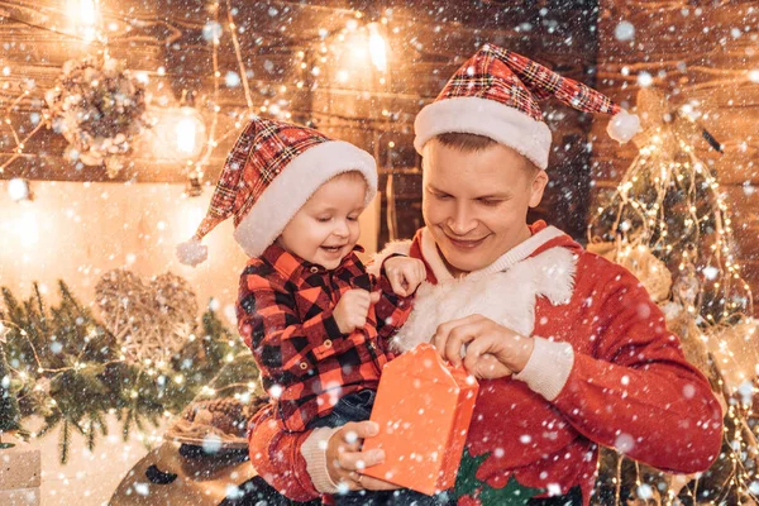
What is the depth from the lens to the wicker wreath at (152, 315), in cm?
248.0
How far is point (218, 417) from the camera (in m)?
2.352
